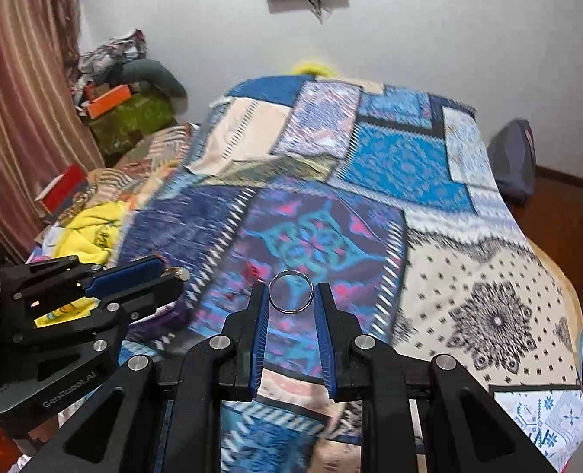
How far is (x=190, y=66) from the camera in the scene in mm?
1355

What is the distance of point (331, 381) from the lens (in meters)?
0.071

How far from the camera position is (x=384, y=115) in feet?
1.925

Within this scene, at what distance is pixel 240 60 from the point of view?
127.6 cm

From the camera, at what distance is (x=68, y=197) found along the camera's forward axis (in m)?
0.909

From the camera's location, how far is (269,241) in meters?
0.307

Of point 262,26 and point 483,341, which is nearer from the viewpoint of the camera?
point 483,341

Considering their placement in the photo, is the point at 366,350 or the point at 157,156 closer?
the point at 366,350

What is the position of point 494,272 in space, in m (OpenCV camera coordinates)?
(0.216, 0.041, 0.222)

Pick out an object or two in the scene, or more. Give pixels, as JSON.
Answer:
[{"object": "plain silver ring", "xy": [291, 291]}]

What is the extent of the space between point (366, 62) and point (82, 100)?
70.72 inches

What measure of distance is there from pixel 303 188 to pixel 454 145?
42.9 centimetres

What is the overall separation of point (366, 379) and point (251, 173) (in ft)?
1.349

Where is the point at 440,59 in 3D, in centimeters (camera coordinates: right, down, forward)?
(75.3, -87.1, 96.1)

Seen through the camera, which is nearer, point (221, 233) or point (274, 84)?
point (221, 233)

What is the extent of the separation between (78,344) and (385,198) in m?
0.413

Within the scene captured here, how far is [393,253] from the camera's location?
273mm

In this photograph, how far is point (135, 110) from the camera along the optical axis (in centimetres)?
129.2
